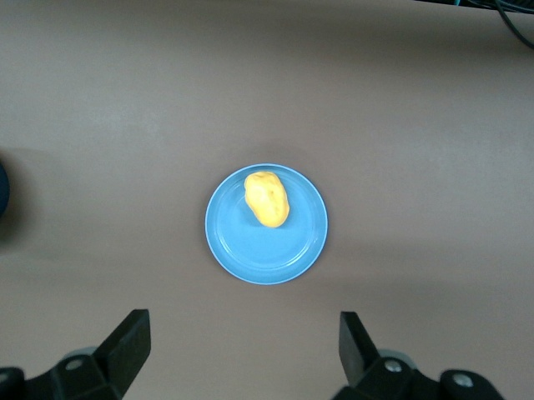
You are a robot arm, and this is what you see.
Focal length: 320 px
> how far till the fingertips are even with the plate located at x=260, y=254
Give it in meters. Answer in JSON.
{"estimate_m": 0.373}
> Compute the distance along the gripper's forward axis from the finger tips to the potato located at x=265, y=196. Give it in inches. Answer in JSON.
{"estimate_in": 13.0}
